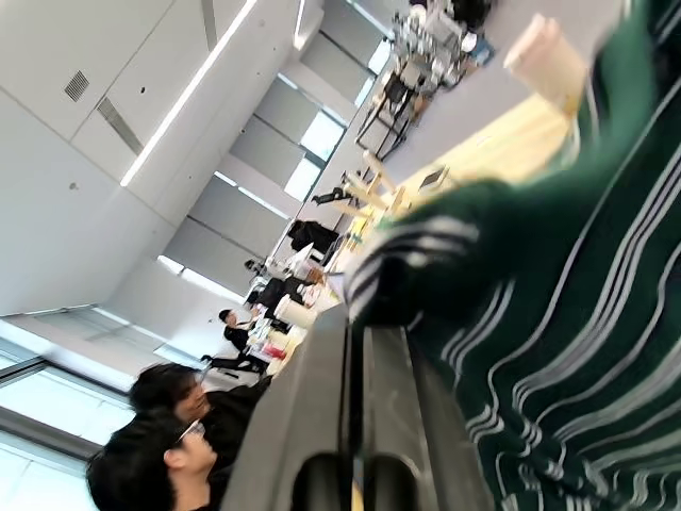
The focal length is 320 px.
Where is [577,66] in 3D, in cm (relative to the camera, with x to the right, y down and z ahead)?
(34.9, -32.4, 48.8)

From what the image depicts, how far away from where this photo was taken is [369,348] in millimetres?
71

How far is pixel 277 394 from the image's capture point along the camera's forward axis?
2.47 inches

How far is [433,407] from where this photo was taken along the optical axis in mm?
61

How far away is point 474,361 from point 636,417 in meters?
0.067

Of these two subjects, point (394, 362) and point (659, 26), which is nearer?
point (394, 362)

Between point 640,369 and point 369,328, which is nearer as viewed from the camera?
point 369,328

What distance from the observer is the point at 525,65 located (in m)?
0.512

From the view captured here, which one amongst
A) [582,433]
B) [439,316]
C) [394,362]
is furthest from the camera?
[582,433]

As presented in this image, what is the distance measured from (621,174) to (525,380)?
70mm

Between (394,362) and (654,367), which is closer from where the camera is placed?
(394,362)

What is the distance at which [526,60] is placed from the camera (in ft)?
1.663

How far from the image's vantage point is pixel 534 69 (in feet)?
1.647

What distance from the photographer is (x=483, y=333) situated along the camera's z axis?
0.332 ft

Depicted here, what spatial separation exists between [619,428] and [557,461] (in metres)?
0.027

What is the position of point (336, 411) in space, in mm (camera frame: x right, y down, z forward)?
(-2, 25, 60)

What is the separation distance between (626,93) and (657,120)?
0.013 m

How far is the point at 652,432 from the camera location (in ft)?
0.381

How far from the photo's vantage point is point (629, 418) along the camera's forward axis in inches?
4.53

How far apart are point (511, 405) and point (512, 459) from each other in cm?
3.2

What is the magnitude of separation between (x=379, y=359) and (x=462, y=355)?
4.6 cm

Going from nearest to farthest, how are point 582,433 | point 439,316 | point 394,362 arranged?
point 394,362, point 439,316, point 582,433

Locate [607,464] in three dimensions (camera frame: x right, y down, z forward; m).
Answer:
(0.106, 0.076, 0.131)
